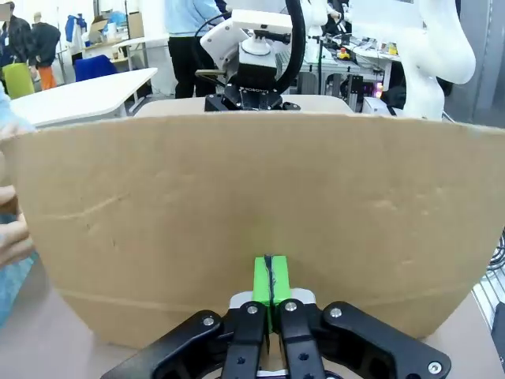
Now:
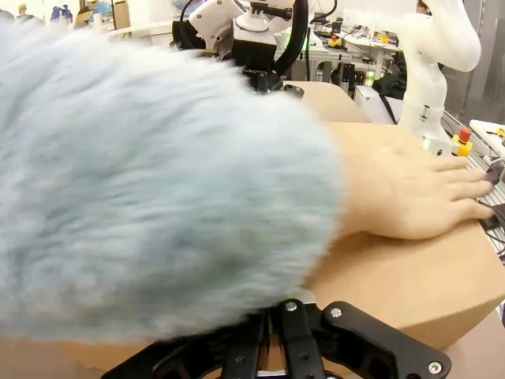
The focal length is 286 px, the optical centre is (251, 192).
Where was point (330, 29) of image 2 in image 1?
[339, 41]
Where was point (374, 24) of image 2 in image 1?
[382, 37]
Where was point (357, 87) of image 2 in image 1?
[365, 98]
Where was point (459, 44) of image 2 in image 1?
[453, 57]
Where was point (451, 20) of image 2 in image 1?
[446, 35]
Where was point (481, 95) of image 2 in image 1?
[489, 104]
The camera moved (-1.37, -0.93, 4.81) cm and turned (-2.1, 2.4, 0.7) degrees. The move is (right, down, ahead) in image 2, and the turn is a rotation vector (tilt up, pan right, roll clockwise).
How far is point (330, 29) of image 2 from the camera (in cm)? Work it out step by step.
Match in image 1: (339, 41)
Lens distortion: too large to triangulate
Depth ≈ 226.7 cm
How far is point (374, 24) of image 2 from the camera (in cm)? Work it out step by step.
Match in image 1: (382, 37)
Lens distortion: too large to triangulate
Depth ≈ 178.1 cm
